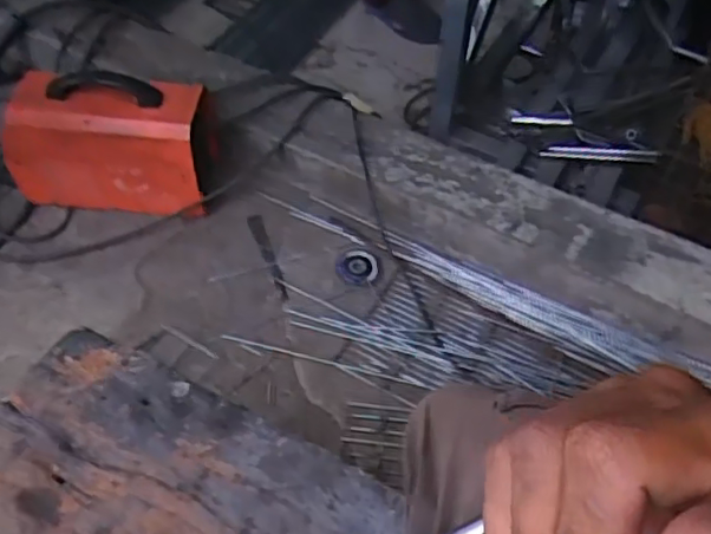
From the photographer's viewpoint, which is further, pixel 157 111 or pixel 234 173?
pixel 234 173

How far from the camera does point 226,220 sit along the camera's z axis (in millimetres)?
1258

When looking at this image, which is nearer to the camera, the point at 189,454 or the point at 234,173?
the point at 189,454

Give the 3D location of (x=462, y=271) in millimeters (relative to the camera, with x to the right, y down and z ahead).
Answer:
(180, 7, 1209)

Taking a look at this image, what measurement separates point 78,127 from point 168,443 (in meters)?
0.691

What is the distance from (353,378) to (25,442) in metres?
0.558

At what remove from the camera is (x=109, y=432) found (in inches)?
24.17

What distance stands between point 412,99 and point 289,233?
2.501 feet

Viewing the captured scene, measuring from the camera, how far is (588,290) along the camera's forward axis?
1.125 meters

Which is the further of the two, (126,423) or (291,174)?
(291,174)

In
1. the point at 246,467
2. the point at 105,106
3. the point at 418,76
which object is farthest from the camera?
the point at 418,76

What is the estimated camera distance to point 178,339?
3.697 ft

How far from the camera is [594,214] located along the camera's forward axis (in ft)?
3.791

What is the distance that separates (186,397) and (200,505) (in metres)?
0.097

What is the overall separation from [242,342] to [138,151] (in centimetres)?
35.0

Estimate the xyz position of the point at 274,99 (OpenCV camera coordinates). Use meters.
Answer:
(-0.147, -0.303, 1.301)

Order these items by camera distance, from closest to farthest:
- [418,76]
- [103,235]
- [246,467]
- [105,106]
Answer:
[246,467] → [105,106] → [103,235] → [418,76]

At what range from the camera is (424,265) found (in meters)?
1.219

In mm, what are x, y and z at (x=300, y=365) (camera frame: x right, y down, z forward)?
(-85, 152, 1106)

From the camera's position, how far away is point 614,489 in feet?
0.556

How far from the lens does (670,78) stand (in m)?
1.473

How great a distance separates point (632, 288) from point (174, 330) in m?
0.712

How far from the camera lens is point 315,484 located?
0.585 metres
